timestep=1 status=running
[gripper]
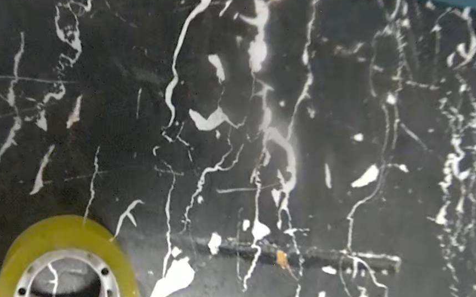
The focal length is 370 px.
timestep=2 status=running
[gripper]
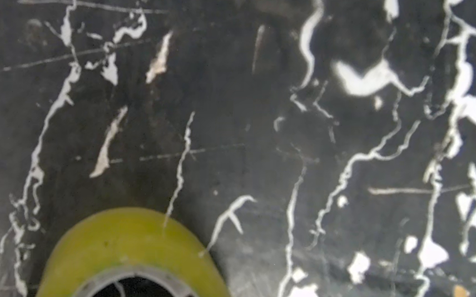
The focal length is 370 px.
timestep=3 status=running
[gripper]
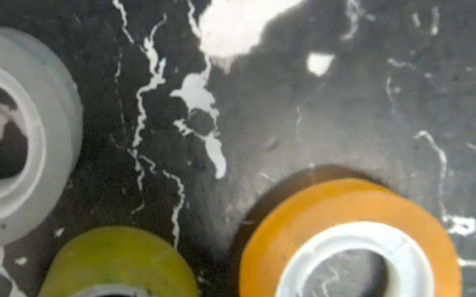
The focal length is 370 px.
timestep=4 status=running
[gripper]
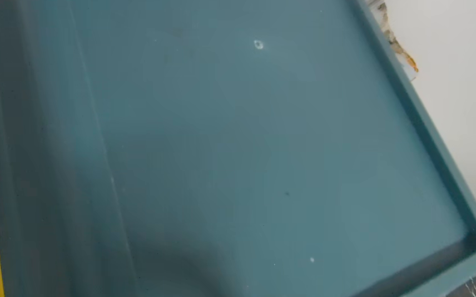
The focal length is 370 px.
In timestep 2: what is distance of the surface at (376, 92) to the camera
0.109 metres.
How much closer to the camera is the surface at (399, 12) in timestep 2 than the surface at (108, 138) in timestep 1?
0.027 metres.
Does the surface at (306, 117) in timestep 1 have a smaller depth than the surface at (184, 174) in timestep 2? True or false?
False.
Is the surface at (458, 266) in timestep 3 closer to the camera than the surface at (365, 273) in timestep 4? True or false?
True.
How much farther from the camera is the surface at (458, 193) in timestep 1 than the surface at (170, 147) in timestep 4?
0.101 metres.
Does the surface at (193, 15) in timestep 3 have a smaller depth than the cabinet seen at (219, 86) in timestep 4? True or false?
True.
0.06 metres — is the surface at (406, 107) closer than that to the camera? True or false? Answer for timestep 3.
False.
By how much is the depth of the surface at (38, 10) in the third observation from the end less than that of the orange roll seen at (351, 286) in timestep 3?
0.039 metres.
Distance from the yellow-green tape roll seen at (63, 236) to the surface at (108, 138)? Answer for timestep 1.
0.038 metres.
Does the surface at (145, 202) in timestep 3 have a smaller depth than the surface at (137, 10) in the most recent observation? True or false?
True.
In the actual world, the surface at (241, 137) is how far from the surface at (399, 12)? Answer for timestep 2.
0.050 metres.
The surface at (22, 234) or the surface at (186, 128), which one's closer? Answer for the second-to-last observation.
The surface at (22, 234).
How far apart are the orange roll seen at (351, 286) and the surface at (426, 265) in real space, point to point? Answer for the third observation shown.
0.019 metres.
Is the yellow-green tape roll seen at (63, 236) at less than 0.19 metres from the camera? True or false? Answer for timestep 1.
True.
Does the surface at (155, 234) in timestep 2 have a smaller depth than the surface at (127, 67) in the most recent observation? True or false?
True.
